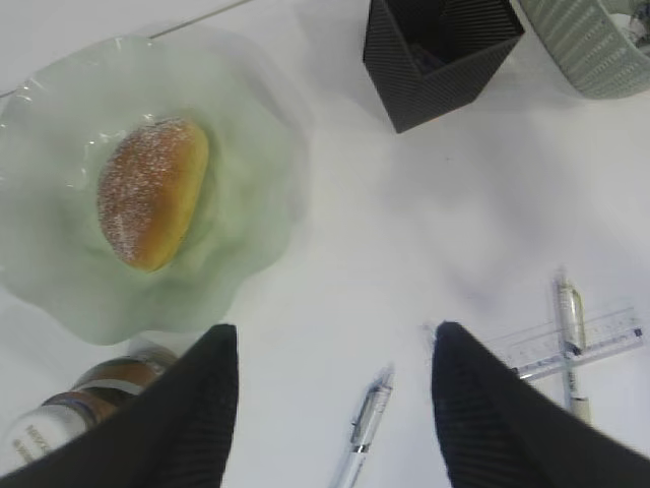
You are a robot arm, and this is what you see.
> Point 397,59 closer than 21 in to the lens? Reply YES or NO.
YES
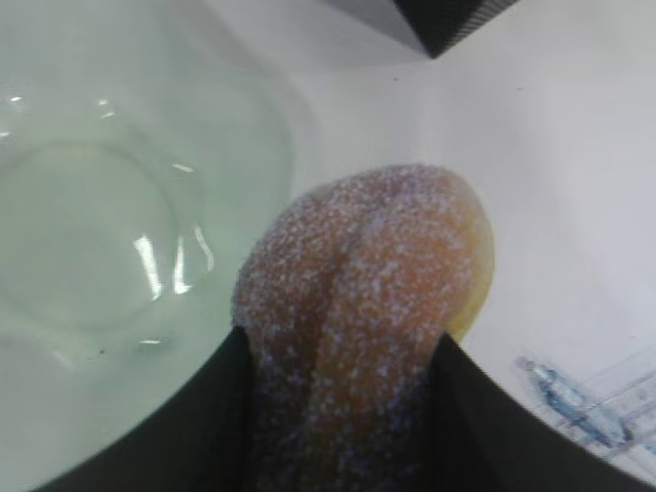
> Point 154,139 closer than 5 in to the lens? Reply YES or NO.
NO
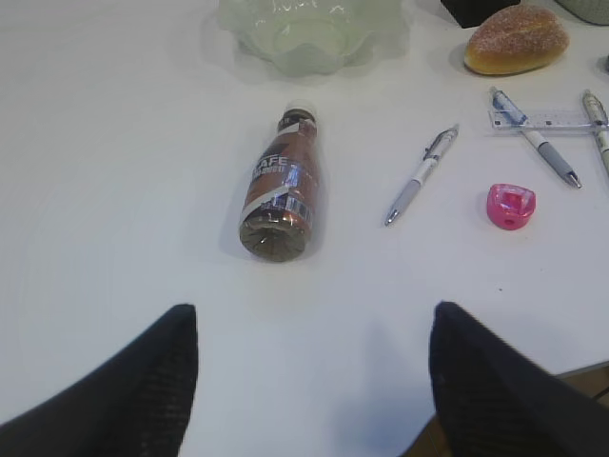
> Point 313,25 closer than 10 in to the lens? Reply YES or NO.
NO
